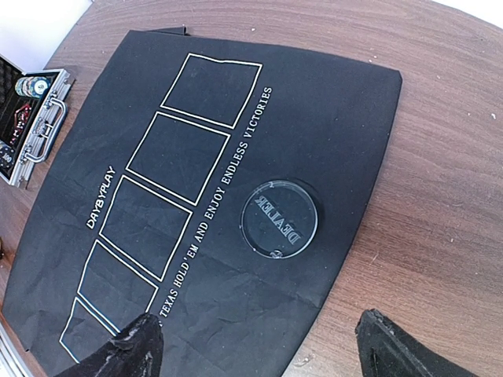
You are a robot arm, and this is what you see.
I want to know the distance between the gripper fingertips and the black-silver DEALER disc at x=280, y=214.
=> It's 11.8 cm.
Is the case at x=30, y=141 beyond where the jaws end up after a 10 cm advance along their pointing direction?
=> yes
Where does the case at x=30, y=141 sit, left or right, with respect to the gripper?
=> Going by the photo, left.
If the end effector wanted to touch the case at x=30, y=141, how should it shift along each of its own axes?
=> Move the gripper 35.1 cm to the left, 2.9 cm up and 24.7 cm forward.
